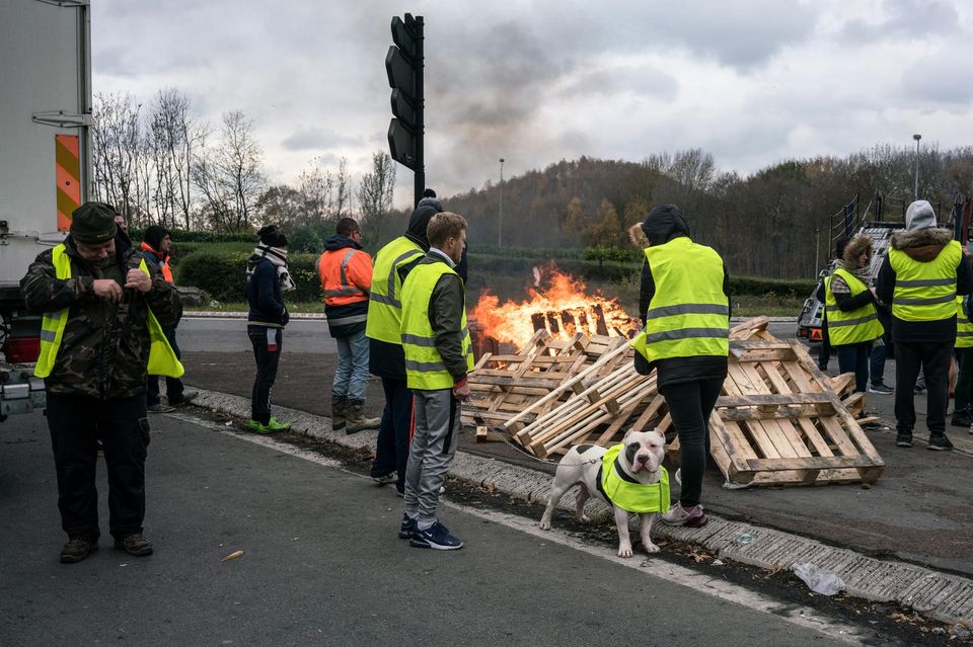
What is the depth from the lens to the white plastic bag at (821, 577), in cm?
425.8
